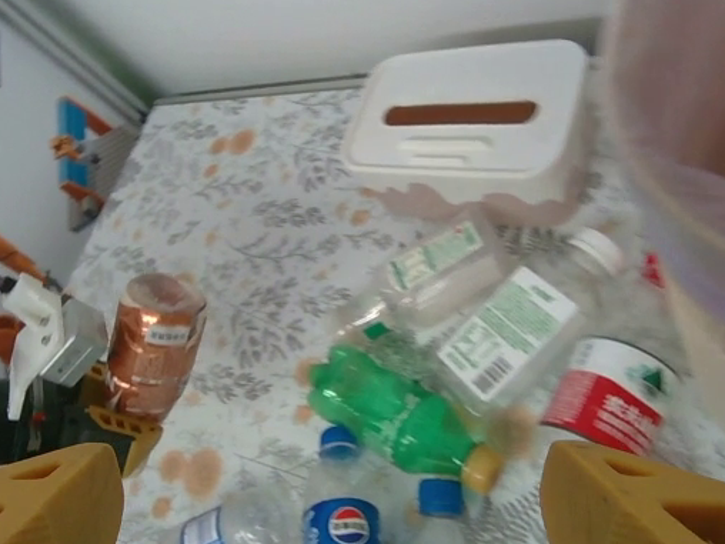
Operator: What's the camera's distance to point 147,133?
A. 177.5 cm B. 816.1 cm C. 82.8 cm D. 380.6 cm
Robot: C. 82.8 cm
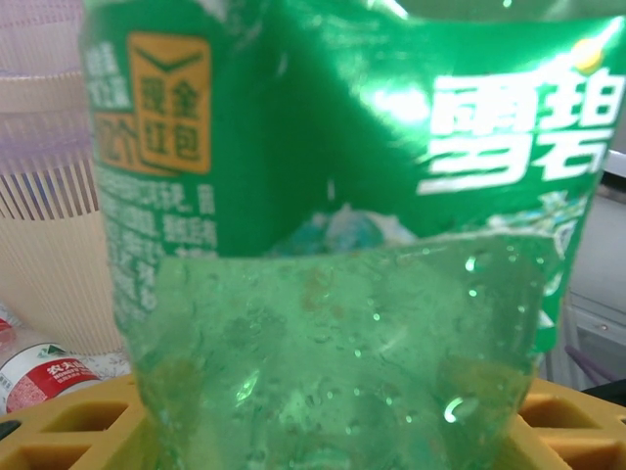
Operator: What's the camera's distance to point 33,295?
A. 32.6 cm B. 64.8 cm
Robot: A. 32.6 cm
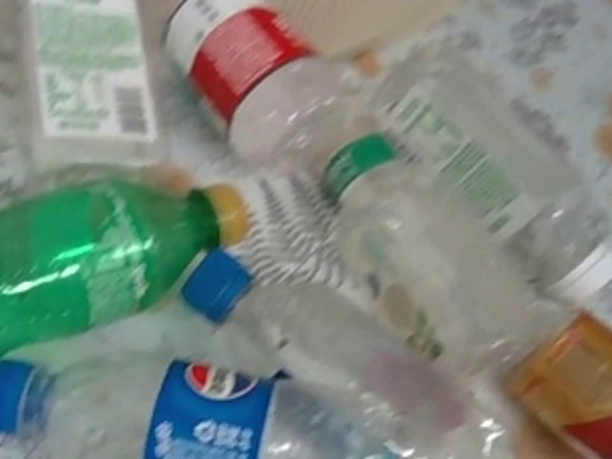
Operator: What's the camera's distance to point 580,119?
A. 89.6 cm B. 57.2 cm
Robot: B. 57.2 cm
